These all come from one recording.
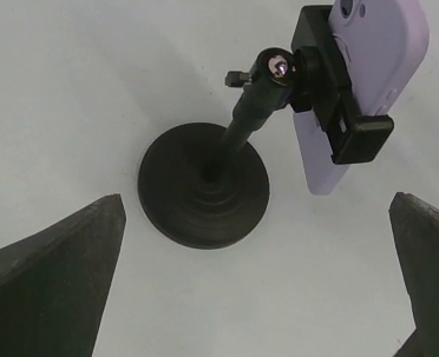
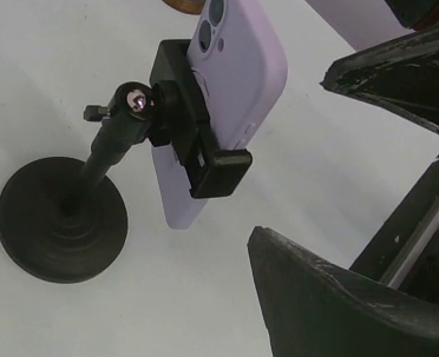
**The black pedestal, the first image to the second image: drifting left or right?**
left

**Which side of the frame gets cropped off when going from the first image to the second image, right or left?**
left

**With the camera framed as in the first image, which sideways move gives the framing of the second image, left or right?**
right

